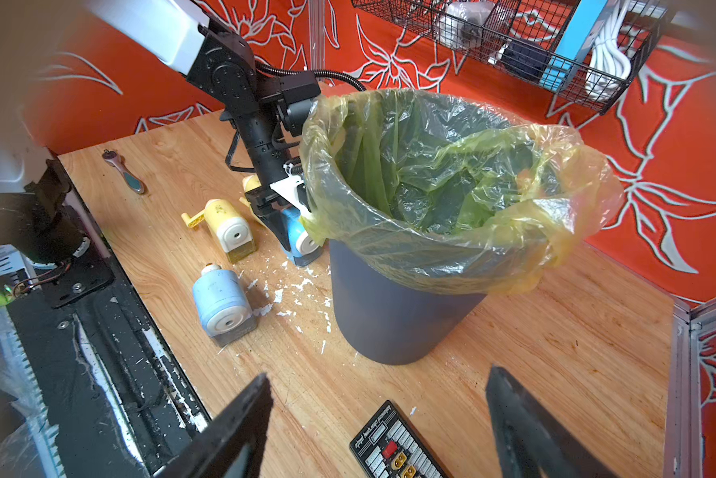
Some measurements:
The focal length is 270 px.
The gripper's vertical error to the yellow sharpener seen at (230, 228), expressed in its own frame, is 10 centimetres down.
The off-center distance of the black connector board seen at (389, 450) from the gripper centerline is 1 centimetre right.
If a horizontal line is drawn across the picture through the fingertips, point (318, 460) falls below it.
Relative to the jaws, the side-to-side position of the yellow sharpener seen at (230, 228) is 23 centimetres left.
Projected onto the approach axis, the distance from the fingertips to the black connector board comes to 12 centimetres.
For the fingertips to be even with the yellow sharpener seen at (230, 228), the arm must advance 31 centimetres.
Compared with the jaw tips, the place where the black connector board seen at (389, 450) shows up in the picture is lower.
